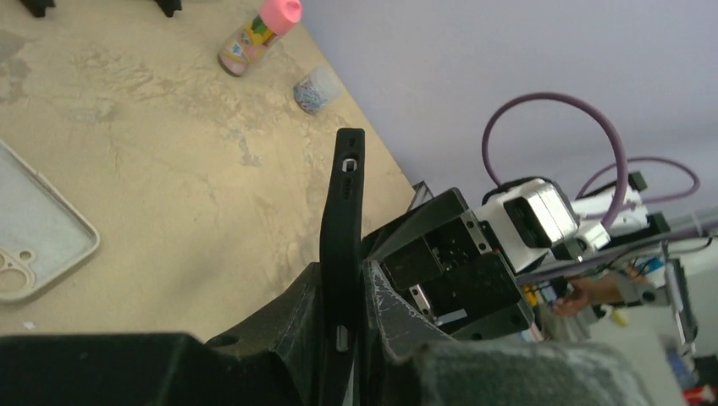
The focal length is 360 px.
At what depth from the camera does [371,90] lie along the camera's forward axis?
0.756 m

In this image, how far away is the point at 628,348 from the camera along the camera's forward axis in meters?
2.605

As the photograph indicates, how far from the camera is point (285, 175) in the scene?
0.500 metres

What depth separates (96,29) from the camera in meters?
0.365

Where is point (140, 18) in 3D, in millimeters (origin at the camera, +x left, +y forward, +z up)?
(256, 413, 216)

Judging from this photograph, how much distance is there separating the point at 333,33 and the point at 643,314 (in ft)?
9.414

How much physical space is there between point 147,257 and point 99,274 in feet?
0.129

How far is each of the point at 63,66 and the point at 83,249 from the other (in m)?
0.175

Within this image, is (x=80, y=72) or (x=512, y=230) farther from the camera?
(x=80, y=72)

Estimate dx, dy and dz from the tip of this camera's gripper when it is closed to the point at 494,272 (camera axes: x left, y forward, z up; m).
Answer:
(-0.109, 0.134, -0.027)

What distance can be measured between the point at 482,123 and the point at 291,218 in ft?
1.451

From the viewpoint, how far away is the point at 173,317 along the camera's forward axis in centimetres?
31.5

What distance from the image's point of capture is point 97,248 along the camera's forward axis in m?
0.291

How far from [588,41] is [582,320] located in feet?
3.649

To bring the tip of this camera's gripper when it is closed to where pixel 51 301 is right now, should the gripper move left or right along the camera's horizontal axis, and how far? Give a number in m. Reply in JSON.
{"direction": "left", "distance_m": 0.215}

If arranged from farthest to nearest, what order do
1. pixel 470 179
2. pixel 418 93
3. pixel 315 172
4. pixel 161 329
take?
pixel 470 179 > pixel 418 93 > pixel 315 172 > pixel 161 329

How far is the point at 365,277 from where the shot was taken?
12.1 cm

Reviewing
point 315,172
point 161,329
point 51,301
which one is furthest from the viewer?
point 315,172

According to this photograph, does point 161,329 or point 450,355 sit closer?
point 450,355

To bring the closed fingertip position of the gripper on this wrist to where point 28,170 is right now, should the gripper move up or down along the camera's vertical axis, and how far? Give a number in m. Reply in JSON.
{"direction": "up", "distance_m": 0.053}

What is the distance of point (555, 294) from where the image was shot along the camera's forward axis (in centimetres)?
86.2

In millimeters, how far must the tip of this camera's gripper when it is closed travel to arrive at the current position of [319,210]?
383

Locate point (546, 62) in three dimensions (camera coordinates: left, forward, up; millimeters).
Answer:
(-316, 627, 251)

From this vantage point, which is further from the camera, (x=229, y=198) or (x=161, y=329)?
(x=229, y=198)

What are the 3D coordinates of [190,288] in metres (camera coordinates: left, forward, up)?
(0.162, 0.338, -0.076)

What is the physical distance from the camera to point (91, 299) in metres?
0.274

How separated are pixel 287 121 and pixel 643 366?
10.139 ft
